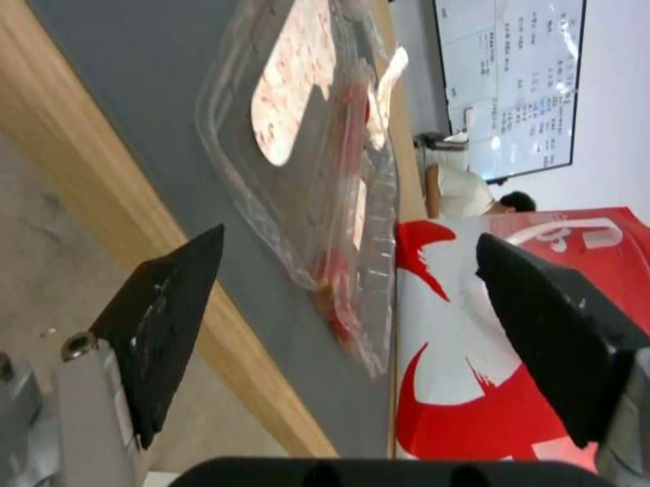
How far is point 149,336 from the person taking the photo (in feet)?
0.251

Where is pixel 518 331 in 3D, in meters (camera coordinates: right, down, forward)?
(0.062, 0.021, 0.104)

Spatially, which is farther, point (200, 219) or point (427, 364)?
point (427, 364)

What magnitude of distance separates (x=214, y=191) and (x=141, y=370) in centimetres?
8.4

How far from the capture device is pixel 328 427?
226mm

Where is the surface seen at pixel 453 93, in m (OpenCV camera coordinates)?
(1.155, -0.999, 2.891)

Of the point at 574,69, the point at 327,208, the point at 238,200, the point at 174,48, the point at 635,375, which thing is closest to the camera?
the point at 635,375

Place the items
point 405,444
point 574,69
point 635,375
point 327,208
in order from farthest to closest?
point 574,69 → point 405,444 → point 327,208 → point 635,375

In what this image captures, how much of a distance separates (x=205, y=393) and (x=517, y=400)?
104.8 centimetres

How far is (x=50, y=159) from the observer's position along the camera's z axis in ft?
0.322

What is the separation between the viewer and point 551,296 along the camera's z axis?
90 mm

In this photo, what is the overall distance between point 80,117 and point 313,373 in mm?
162

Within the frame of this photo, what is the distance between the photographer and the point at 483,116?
288.8 cm

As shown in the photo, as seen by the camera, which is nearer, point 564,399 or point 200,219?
point 564,399

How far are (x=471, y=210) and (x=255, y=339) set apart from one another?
2374 mm

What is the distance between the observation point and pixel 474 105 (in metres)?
2.873

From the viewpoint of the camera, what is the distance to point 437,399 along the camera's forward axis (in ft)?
1.230

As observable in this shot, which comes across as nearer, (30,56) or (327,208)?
(30,56)

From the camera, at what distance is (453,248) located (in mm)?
443

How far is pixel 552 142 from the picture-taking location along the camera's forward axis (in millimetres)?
2757

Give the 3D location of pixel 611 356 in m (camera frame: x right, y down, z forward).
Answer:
(0.065, 0.019, 0.074)

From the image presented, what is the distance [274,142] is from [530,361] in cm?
15.0

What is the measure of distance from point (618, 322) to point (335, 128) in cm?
23.6
